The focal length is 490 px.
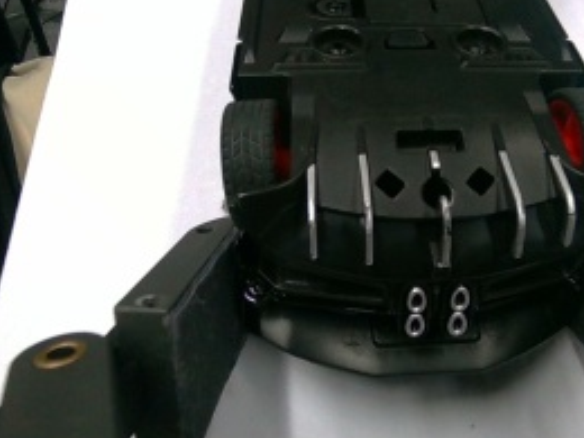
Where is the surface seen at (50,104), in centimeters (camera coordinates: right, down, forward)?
(-6.5, -3.1, 14.3)

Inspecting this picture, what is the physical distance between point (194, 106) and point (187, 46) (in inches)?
0.96

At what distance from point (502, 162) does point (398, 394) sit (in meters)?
0.052

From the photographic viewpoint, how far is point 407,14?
87 mm

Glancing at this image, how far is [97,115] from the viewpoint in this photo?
14.0cm

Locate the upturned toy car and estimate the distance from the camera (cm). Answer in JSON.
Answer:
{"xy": [416, 99], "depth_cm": 7.4}

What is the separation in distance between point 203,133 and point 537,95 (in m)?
0.086

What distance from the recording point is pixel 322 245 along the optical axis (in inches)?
2.69

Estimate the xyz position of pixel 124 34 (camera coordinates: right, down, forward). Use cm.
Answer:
(-5.0, -5.6, 15.5)

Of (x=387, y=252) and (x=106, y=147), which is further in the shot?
(x=106, y=147)

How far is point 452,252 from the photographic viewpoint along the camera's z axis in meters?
0.066

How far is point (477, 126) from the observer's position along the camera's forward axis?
7.0cm

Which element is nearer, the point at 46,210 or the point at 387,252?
the point at 387,252

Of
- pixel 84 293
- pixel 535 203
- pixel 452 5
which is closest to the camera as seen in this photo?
pixel 535 203

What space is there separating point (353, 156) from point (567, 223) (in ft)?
0.105

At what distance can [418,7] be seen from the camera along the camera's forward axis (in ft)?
0.290

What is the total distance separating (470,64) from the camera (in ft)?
0.257

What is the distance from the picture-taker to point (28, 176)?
0.131 m
